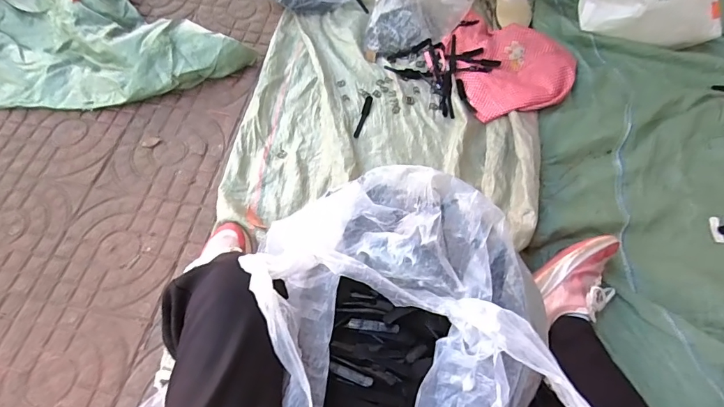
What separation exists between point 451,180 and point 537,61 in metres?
0.725

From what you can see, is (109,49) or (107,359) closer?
(107,359)

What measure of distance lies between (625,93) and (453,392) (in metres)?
0.973

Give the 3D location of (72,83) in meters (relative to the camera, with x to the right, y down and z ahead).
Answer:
(-0.730, -0.304, 1.083)

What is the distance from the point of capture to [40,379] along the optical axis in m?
0.754

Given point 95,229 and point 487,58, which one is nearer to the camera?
point 95,229

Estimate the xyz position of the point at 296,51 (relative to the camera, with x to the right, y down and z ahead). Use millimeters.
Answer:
(-177, -409, 1151)

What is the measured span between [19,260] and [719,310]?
135.7 centimetres

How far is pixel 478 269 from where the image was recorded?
449mm

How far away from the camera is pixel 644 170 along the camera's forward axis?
3.169 feet

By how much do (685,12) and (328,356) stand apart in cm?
117.3

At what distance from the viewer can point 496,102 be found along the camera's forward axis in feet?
3.381

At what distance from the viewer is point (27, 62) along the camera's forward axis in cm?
108.8

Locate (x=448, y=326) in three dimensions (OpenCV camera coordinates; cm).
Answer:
(9.2, 13.0, 45.4)

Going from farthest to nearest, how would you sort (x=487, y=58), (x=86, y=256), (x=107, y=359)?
(x=487, y=58)
(x=86, y=256)
(x=107, y=359)

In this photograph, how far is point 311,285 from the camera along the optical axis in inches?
18.18

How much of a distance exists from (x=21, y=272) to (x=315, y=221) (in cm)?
75.2

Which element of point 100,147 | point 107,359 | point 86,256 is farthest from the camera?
point 100,147

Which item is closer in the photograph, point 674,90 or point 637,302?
point 637,302

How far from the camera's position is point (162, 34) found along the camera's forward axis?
105.9 centimetres

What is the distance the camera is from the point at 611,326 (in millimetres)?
790

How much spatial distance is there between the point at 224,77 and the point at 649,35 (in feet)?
3.526

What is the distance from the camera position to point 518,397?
0.417 meters
